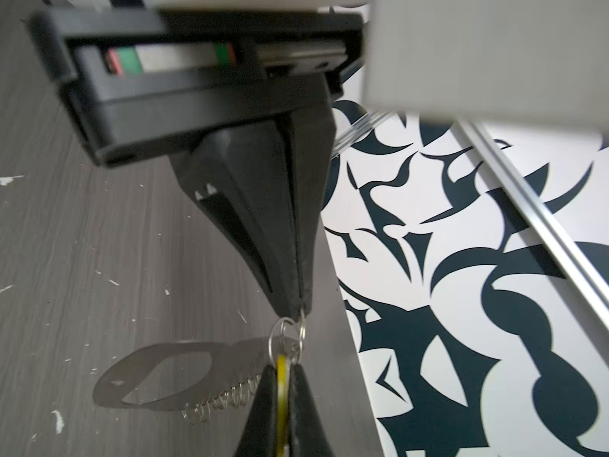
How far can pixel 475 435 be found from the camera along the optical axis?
0.479 metres

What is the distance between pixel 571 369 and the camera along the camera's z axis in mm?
439

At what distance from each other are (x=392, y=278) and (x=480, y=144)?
32.6 cm

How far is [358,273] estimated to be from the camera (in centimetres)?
68.4

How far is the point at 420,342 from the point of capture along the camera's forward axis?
565mm

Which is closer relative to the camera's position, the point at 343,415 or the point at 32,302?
the point at 32,302

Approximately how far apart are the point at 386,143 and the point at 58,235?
0.723m

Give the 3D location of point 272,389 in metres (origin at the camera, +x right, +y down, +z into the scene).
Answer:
(-0.010, 0.047, 0.078)

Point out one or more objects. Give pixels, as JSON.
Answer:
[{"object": "keyring", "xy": [224, 366]}]

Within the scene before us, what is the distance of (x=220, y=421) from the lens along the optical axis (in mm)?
285

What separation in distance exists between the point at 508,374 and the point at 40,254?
690mm

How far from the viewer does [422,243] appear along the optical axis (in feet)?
2.020

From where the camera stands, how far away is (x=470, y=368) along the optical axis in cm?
50.8

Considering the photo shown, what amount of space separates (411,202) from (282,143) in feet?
2.085

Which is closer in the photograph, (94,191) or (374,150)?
(94,191)

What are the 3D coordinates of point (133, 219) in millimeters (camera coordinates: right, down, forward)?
(-214, -10, 301)

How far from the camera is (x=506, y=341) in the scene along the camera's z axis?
19.32 inches

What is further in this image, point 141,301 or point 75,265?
point 141,301
